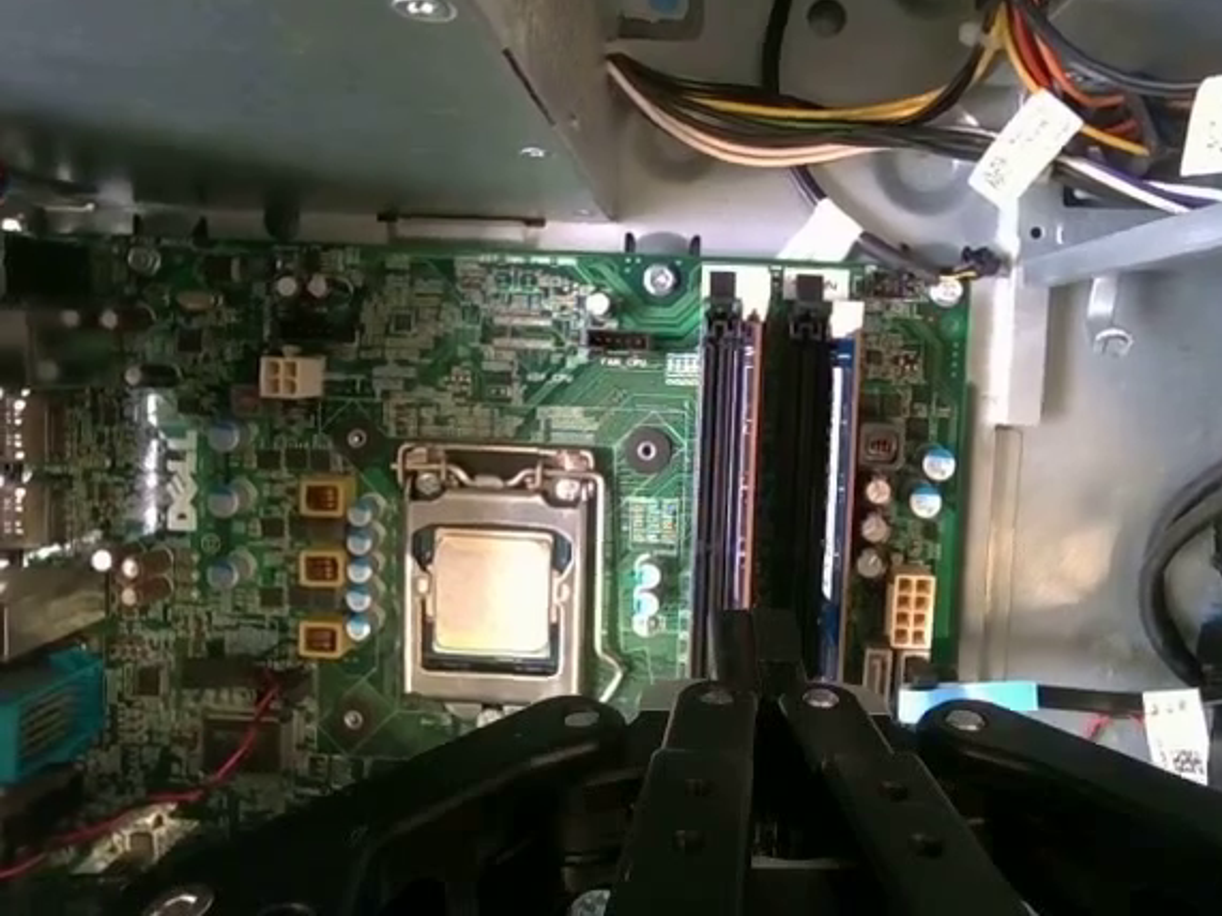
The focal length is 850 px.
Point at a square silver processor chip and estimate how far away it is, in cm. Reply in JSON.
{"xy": [493, 574], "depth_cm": 21.4}
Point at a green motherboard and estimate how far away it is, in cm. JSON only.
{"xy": [396, 482], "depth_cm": 21.7}
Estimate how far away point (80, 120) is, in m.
0.137
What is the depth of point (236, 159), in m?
0.163
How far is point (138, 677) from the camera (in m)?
0.222
